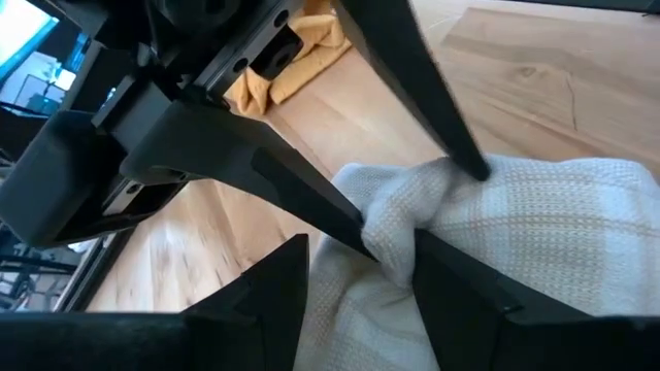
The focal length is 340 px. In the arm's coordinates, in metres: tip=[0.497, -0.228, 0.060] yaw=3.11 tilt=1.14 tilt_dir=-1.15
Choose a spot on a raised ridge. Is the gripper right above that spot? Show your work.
Raised ridge: pixel (397, 232)
Spot straight below the gripper: (363, 246)
Error right in the image: about 0.014 m
Error up in the image: about 0.000 m
Image right, in the arm's axes = (cos(yaw), sin(yaw)) = (cos(3.11), sin(3.11)) = (-1.000, 0.032)
Image up, in the arm's axes = (-sin(yaw), cos(yaw)) = (-0.032, -1.000)
Move = error right * image right + error up * image up = 0.014 * (-1.000, 0.032) + 0.000 * (-0.032, -1.000) = (-0.014, 0.000) m
Target = tip + move = (0.497, -0.228) + (-0.014, 0.000) = (0.483, -0.228) m
Length of the move = sqrt((-0.014)^2 + 0.000^2) = 0.014 m
Lined up (within 0.02 m)? 0.014 < 0.02, so yes
